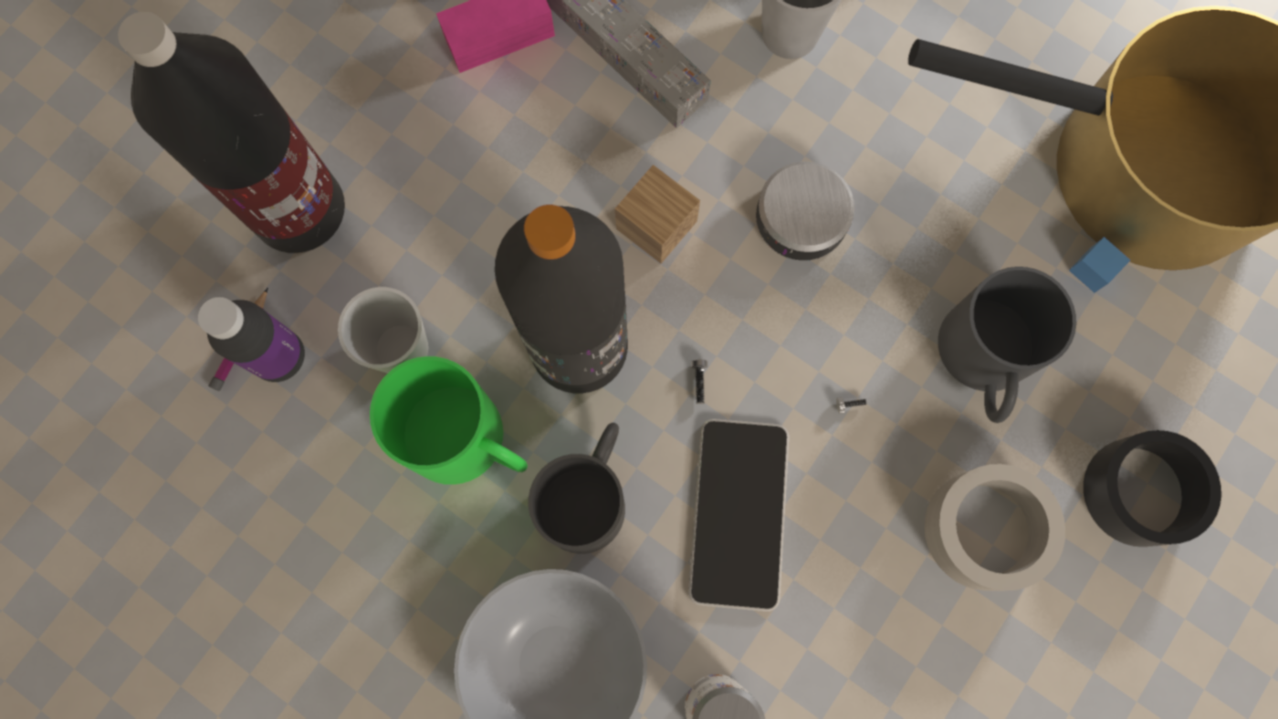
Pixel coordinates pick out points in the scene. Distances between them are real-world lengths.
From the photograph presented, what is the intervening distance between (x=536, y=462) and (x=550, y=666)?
17.2 centimetres

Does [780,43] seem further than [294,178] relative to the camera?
Yes

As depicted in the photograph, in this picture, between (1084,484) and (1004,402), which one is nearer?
(1004,402)

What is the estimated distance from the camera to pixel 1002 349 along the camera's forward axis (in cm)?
94.0

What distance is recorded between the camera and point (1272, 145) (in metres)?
0.96

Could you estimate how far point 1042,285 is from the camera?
87.6 cm

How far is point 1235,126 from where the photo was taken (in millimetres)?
986

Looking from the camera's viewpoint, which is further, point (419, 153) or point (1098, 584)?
point (419, 153)

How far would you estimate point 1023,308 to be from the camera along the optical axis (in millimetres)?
932

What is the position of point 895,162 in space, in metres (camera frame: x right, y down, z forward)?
(0.239, -0.183, 0.984)

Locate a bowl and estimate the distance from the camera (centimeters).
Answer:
(550, 651), 88.5 centimeters

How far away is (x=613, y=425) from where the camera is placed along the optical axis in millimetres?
869

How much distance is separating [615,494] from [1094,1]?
25.98 inches

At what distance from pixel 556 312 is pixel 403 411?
267mm

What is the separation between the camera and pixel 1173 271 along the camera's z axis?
96.0cm

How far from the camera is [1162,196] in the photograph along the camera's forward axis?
971 mm

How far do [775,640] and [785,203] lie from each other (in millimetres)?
379

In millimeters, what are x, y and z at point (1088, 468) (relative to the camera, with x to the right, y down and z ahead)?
(389, 94, 916)
